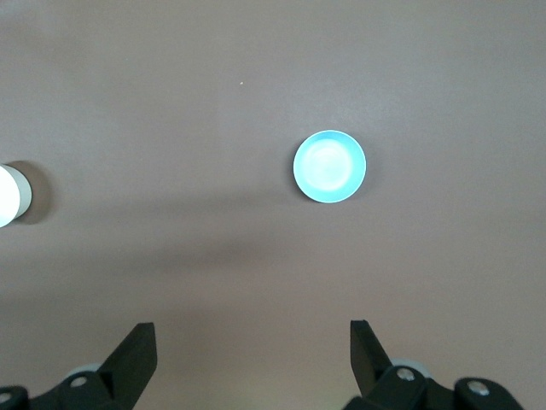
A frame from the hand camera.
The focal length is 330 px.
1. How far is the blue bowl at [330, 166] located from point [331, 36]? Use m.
about 0.218 m
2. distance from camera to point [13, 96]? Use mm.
about 579 mm
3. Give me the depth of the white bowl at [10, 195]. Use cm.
about 54.8 cm
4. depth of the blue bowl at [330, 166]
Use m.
about 0.579 m
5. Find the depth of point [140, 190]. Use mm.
about 601 mm
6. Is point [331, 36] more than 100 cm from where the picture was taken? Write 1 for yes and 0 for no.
0
